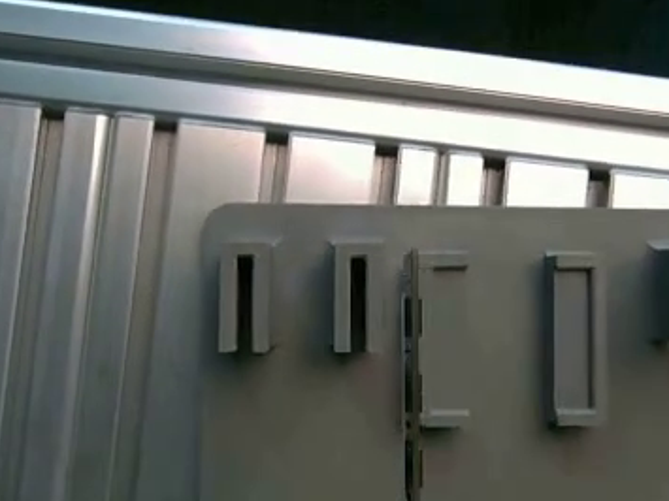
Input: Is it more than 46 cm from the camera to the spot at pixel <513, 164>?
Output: nope
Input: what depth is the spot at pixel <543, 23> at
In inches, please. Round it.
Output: 44
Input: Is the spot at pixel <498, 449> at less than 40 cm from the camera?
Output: yep
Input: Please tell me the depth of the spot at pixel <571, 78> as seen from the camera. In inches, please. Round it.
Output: 11
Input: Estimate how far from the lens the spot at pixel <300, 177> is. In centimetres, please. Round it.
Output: 27
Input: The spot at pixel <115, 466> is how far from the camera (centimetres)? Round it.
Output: 26
